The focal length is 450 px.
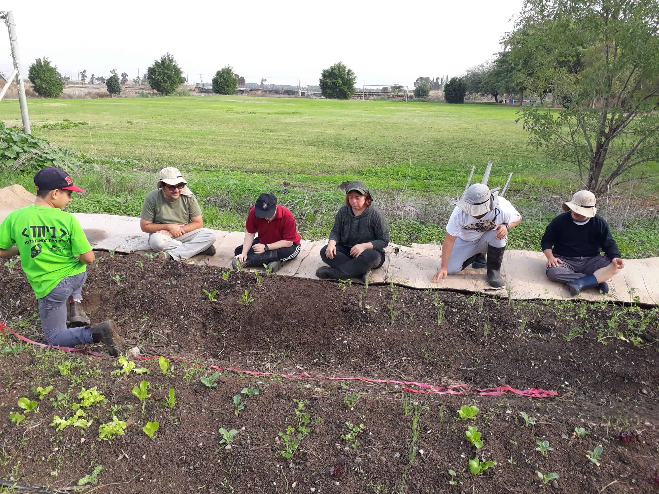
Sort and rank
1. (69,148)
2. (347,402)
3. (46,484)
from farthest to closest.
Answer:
(69,148) > (347,402) > (46,484)

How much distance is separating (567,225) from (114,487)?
4346mm

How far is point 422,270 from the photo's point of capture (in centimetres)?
474

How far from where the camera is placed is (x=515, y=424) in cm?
248

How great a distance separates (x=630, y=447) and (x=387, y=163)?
922 cm

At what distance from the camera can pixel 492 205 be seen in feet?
14.5

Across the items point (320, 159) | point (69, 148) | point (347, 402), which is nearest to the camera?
point (347, 402)

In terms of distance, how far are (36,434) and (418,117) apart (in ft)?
85.7

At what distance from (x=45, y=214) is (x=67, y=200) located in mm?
192

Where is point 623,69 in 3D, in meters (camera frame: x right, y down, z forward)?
(4.01, -2.42, 6.12)

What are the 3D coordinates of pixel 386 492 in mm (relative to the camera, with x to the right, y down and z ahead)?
(270, 1158, 2111)

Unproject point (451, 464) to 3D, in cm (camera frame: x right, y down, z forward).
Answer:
(61, 108, 223)

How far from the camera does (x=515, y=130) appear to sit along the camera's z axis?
19.0m

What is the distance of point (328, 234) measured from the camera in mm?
6027

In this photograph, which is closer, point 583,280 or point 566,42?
point 583,280

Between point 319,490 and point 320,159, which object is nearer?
point 319,490

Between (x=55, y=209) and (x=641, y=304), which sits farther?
(x=641, y=304)

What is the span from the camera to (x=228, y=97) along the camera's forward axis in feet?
161

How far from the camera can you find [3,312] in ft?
12.7

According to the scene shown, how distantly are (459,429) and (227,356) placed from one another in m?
1.79

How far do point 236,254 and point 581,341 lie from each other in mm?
3415

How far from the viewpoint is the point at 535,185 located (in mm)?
9000

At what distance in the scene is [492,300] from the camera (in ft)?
13.5
